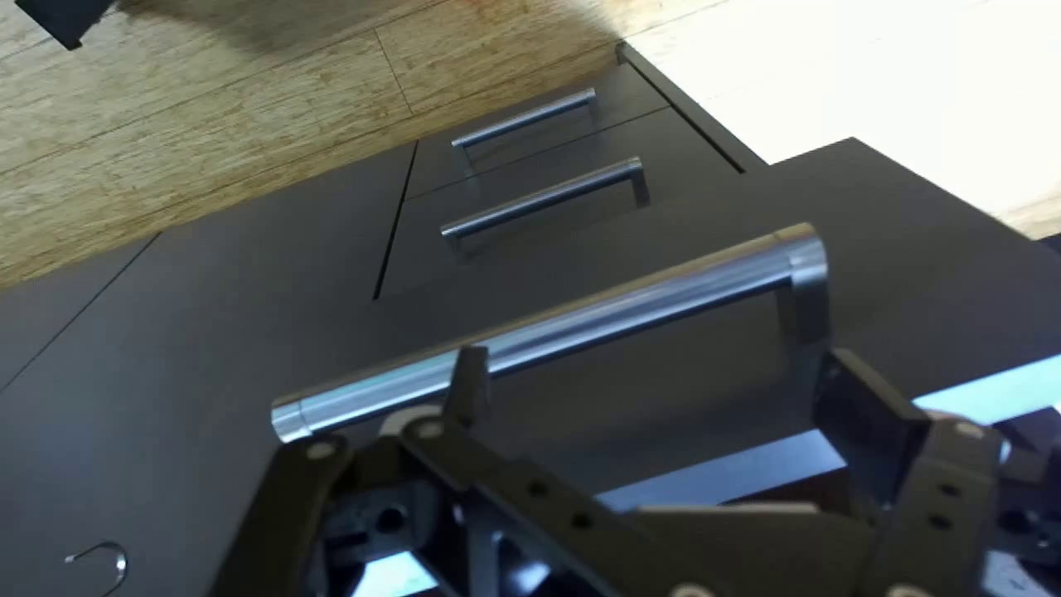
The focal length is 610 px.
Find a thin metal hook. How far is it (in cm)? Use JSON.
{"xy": [112, 546], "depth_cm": 36.6}
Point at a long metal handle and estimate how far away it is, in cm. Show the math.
Position in the image: (576, 100)
Opposite edges: (451, 146), (595, 93)
Apparent size = sqrt((595 - 451)^2 + (146 - 93)^2) = 153 px
True size ≈ 17.8 cm
Distance from the camera = focal length * true size / apparent size = 610 * 17.8 / 153 = 71.0 cm
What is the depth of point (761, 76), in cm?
100.0
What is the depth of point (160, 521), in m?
0.370
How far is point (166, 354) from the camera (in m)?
0.568
